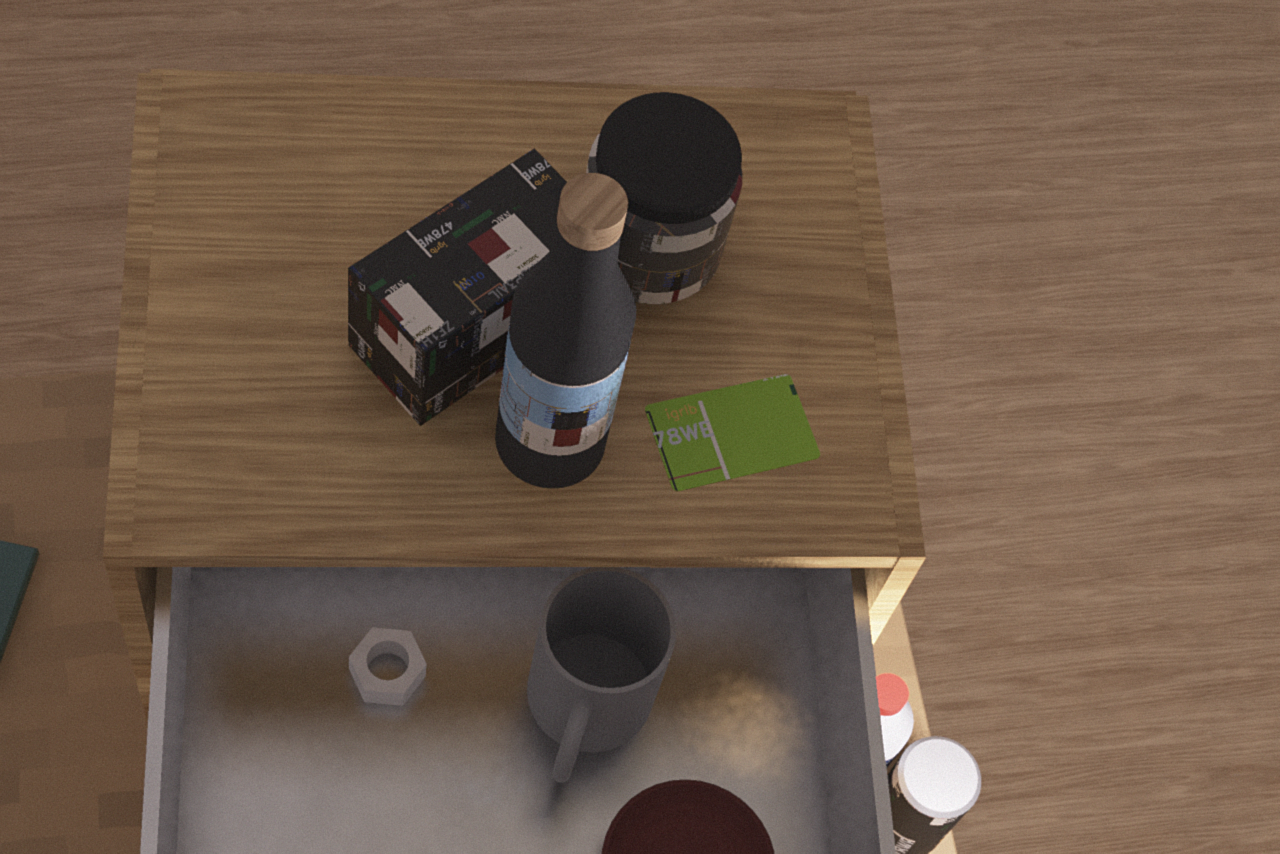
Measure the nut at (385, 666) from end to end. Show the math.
True size ~ 4.3 cm
Edges: (349, 663), (425, 670)
Apparent size = sqrt((425 - 349)**2 + (670 - 663)**2) = 76 px
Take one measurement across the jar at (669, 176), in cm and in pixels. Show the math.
True size ~ 11.2 cm
Edges: (641, 95), (706, 283)
Apparent size = sqrt((706 - 641)**2 + (283 - 95)**2) = 199 px
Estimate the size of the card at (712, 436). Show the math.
True size ~ 8.5 cm
Edges: (658, 449), (805, 414)
Apparent size = sqrt((805 - 658)**2 + (449 - 414)**2) = 151 px
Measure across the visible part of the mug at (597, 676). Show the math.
True size ~ 7.1 cm
Edges: (532, 662), (657, 690)
Apparent size = sqrt((657 - 532)**2 + (690 - 662)**2) = 128 px
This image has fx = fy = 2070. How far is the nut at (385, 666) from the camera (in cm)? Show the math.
Depth = focal length * true size / apparent size = 2070 * 4.3 / 76 = 117.1 cm
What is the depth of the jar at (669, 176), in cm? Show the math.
Depth = focal length * true size / apparent size = 2070 * 11.2 / 199 = 116.5 cm
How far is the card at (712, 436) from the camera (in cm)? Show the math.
Depth = focal length * true size / apparent size = 2070 * 8.5 / 151 = 116.5 cm
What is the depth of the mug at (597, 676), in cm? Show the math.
Depth = focal length * true size / apparent size = 2070 * 7.1 / 128 = 114.8 cm
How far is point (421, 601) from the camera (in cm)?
122.6
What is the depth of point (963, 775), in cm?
159.9
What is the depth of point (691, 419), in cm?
113.0
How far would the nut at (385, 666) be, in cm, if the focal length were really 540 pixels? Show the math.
Depth = focal length * true size / apparent size = 540 * 4.3 / 76 = 30.6 cm
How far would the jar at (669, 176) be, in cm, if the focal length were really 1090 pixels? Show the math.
Depth = focal length * true size / apparent size = 1090 * 11.2 / 199 = 61.3 cm
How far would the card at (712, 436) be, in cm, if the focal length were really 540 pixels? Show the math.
Depth = focal length * true size / apparent size = 540 * 8.5 / 151 = 30.4 cm
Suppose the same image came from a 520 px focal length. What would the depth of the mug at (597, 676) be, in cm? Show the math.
Depth = focal length * true size / apparent size = 520 * 7.1 / 128 = 28.8 cm
